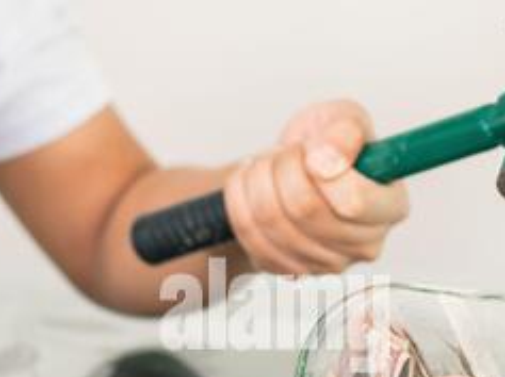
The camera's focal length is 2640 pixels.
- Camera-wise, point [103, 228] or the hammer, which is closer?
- the hammer
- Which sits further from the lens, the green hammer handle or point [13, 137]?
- point [13, 137]
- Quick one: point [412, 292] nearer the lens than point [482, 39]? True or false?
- true
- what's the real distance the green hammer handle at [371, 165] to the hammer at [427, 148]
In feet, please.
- 0.3 feet
